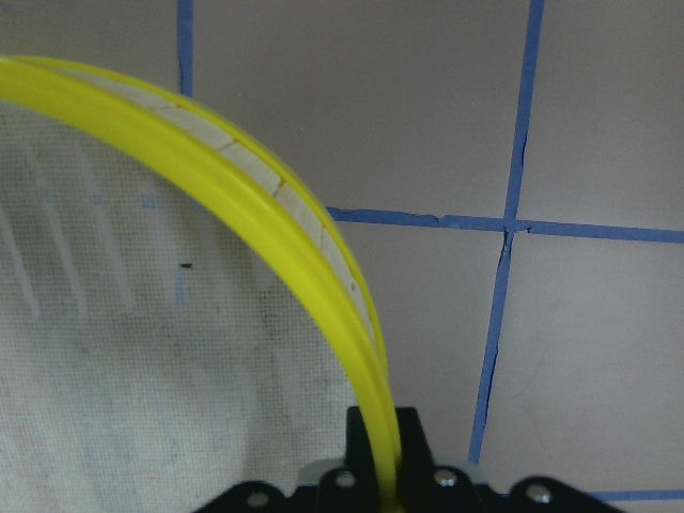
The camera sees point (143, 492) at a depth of 224 mm.
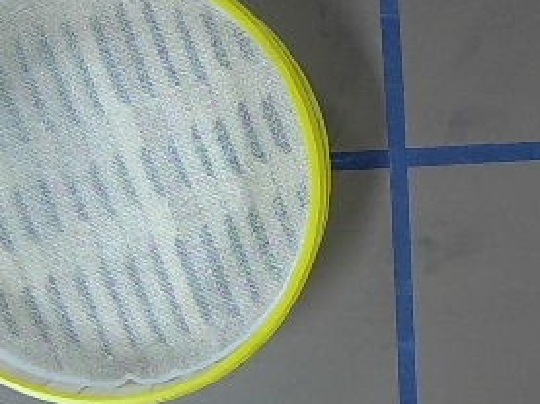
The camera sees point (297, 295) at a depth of 456 mm.
